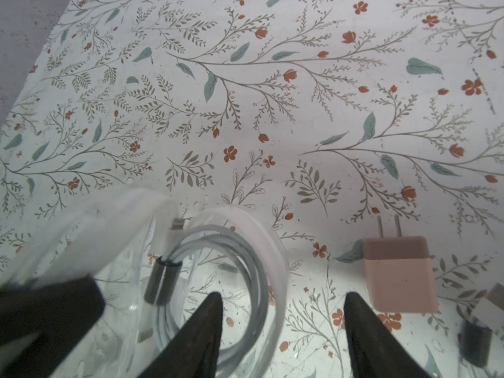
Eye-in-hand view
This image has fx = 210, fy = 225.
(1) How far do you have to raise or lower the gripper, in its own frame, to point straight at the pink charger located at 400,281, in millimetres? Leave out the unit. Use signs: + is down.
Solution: 33
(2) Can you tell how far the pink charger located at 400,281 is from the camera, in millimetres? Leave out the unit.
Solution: 146
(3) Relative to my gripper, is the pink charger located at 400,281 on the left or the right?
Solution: right
